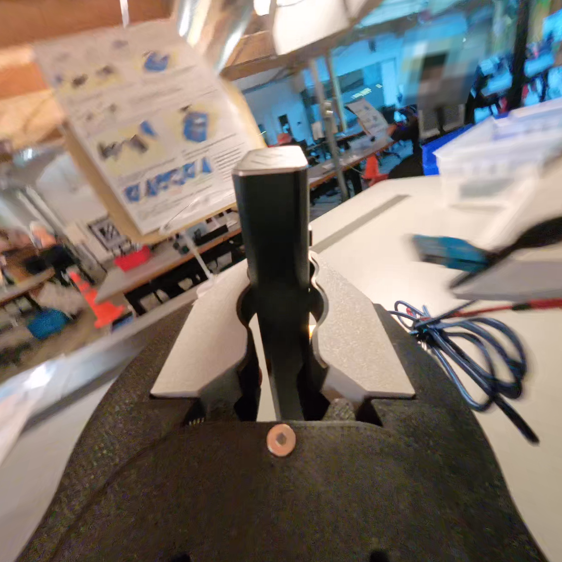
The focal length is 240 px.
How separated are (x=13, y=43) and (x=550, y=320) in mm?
4886

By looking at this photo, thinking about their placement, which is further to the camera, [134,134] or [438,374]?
[134,134]

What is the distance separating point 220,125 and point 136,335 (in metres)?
0.453

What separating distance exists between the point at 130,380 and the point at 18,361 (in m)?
4.333

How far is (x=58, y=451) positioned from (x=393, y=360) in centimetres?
41.4

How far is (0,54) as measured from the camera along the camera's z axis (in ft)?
9.723

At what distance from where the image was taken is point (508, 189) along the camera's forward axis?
1.253ft

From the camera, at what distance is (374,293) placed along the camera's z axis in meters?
0.330

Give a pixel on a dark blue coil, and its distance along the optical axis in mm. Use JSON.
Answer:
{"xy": [474, 349], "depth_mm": 210}

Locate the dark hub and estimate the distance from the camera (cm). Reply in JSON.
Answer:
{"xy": [272, 219], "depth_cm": 7.7}

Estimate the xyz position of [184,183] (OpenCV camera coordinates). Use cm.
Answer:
(-19.1, -19.2, 46.6)

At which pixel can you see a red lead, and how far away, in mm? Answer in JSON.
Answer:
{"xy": [492, 308], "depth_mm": 242}

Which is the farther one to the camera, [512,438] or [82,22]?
[82,22]

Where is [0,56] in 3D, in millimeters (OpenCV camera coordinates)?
(-3600, -2882, 3025)

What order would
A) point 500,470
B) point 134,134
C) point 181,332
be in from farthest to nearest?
1. point 134,134
2. point 181,332
3. point 500,470

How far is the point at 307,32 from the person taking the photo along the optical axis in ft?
1.792

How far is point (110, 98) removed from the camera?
1.405 feet

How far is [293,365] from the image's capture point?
11.3cm

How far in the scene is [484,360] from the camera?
0.200 m

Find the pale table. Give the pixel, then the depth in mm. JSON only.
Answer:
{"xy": [380, 243], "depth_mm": 442}

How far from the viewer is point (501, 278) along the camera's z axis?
0.315 feet
